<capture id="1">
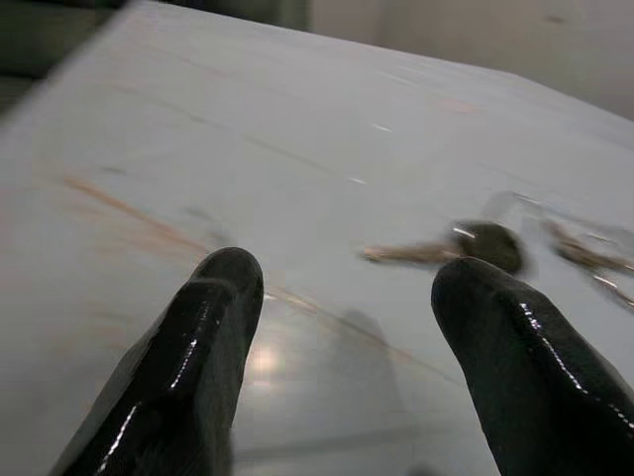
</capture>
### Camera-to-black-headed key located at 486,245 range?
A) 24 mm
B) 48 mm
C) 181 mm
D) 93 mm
C

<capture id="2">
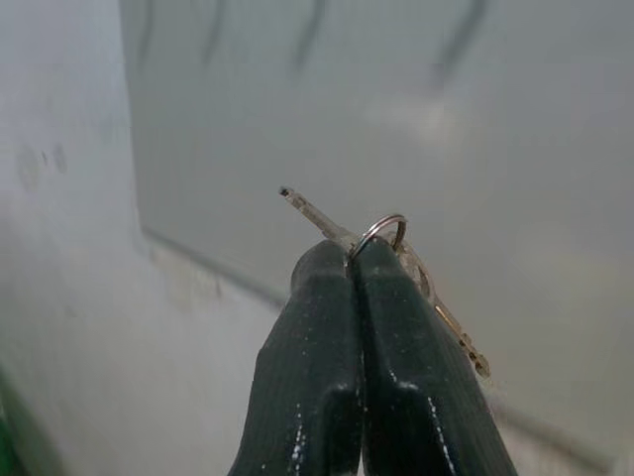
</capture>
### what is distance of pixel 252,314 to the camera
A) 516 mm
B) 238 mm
B

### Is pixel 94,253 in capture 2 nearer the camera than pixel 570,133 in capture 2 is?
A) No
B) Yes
A

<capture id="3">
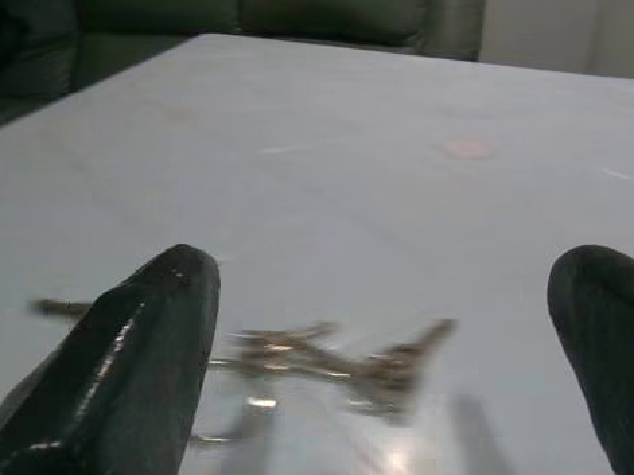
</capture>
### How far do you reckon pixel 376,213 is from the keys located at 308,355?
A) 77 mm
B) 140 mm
B

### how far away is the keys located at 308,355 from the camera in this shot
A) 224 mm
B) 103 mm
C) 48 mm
A

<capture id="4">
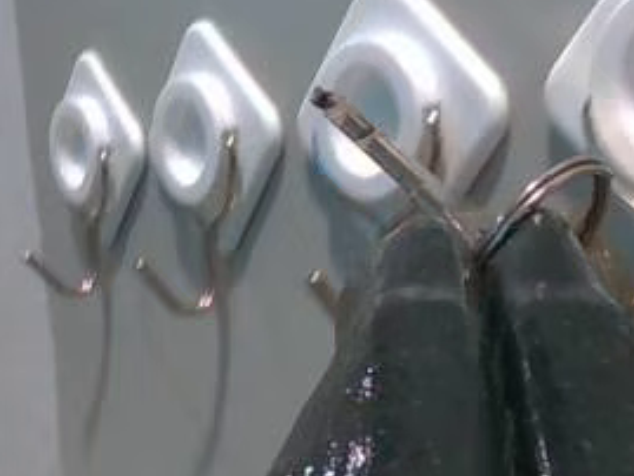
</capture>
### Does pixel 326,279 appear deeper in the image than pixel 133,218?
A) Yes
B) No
B

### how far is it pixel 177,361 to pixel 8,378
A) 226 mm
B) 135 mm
B

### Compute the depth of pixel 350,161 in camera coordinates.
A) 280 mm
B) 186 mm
B

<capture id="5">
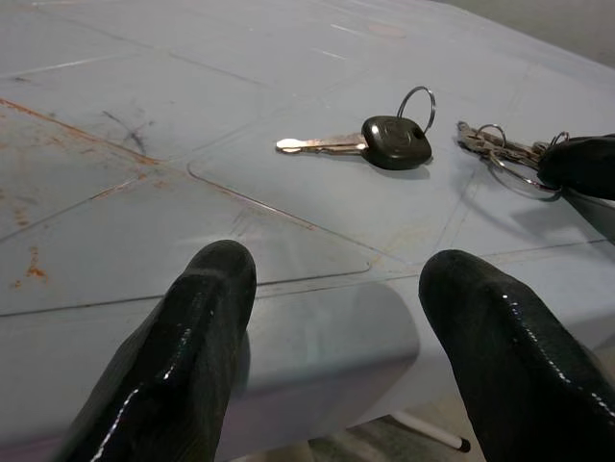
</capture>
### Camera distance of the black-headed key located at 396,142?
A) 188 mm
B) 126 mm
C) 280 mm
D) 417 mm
A

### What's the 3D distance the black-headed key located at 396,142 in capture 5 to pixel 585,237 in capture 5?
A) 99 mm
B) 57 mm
A

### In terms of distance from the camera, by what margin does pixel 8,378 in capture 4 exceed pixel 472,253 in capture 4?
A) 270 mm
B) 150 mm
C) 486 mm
A

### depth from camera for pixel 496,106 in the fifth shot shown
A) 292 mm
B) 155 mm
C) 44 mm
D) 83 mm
A

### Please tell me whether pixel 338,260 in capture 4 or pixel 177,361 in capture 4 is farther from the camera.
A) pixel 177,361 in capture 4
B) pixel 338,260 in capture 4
A

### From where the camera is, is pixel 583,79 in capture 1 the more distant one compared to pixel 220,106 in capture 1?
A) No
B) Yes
B

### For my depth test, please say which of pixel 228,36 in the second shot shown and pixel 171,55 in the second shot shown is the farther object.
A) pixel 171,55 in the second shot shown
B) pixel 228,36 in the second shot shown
A

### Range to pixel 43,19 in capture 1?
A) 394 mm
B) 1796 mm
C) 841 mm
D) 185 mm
C

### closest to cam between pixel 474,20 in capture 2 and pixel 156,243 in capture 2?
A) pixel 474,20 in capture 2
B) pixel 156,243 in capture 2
A

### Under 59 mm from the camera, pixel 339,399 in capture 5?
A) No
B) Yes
A

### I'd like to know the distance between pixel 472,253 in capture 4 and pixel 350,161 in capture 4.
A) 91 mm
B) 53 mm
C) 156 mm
A

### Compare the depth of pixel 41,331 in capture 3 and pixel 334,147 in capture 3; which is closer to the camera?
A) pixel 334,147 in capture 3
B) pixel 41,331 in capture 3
B

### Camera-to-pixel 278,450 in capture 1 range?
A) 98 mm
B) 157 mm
A

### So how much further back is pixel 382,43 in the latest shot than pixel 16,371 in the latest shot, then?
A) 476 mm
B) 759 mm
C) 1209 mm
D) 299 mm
D

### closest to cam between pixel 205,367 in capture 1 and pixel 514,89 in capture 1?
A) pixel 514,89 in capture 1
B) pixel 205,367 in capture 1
B

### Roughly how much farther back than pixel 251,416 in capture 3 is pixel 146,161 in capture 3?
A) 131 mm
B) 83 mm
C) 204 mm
C

